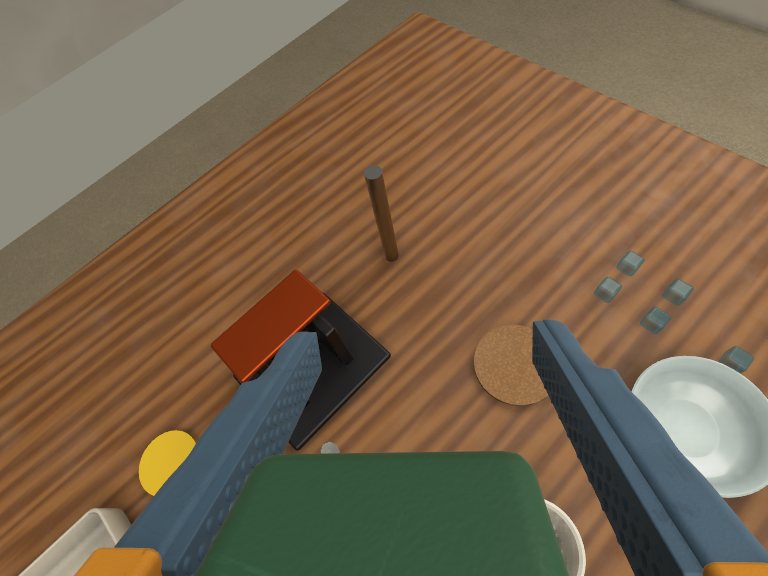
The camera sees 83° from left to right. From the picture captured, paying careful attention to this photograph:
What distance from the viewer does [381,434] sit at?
0.41 m

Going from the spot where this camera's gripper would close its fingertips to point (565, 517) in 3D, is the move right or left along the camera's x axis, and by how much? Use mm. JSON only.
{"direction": "right", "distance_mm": 110}

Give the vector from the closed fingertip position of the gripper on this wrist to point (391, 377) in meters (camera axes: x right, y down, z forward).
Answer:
(-0.007, 0.067, 0.270)

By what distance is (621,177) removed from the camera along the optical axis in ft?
1.67

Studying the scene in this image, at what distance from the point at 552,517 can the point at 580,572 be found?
42 millimetres

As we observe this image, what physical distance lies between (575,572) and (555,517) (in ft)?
0.12

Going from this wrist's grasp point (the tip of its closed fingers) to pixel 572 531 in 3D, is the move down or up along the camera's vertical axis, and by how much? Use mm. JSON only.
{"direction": "down", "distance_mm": 144}

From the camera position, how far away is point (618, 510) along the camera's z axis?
0.09m

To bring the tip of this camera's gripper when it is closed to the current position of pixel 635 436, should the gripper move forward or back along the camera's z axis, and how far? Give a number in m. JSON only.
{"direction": "back", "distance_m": 0.073}

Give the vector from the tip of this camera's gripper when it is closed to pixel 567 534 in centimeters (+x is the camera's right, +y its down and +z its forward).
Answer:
(11.6, 15.3, 14.4)

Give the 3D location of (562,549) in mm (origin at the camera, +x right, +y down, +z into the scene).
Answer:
(135, 197, 329)

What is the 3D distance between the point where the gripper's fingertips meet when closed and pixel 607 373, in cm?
6.6

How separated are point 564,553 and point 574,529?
42 millimetres

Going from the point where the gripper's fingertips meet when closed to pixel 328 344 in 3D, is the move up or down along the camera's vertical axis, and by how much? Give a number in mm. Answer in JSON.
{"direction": "down", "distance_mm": 30}

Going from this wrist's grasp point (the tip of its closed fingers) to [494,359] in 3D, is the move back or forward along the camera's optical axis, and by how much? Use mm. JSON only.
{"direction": "forward", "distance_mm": 259}

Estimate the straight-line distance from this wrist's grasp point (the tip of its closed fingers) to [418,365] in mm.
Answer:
278

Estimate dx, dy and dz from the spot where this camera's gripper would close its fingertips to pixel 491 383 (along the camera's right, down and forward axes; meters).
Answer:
(0.088, 0.069, 0.249)

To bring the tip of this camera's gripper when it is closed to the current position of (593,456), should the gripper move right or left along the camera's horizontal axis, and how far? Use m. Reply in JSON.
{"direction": "right", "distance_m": 0.034}

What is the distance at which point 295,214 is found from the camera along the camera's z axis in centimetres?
54.8

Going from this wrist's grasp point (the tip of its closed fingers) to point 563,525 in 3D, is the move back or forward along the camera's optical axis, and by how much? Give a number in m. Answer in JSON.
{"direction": "forward", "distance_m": 0.144}
